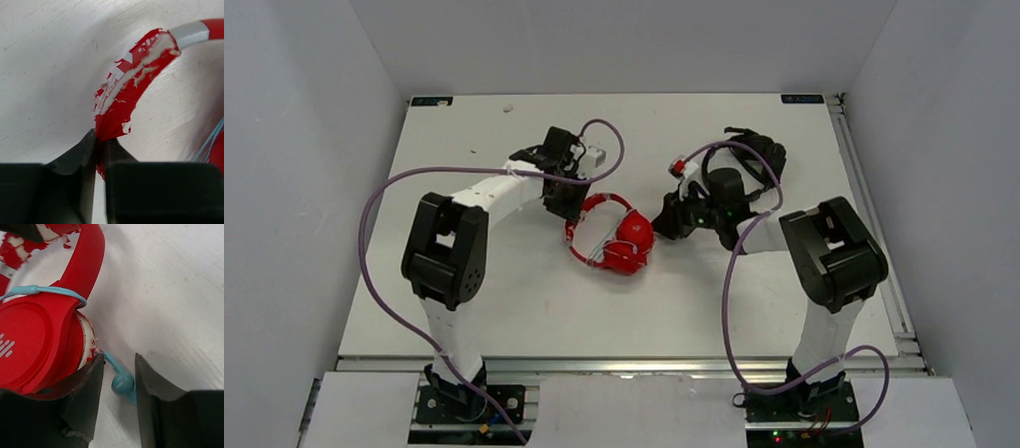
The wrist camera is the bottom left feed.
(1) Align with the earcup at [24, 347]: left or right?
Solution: From what I can see, left.
